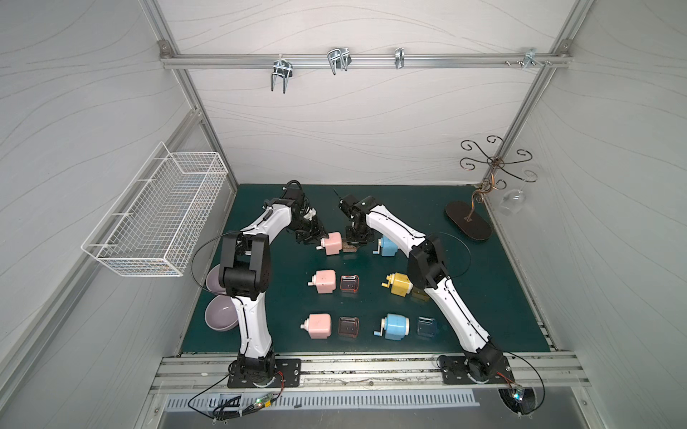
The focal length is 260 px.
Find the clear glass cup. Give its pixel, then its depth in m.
(511, 201), 0.895 m
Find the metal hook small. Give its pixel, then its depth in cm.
(399, 61), 79.6 cm
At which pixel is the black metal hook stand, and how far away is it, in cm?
(473, 223), 107.7 cm
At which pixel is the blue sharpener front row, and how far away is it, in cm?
(394, 326), 75.9 cm
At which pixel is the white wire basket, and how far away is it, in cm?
(155, 222), 70.6 cm
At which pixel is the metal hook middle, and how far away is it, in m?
(338, 58), 0.783 m
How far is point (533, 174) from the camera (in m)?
0.819
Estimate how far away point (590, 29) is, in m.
0.752
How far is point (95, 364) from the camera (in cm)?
57.1
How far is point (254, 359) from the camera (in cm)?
64.1
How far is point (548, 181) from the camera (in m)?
0.880
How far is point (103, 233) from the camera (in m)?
0.584
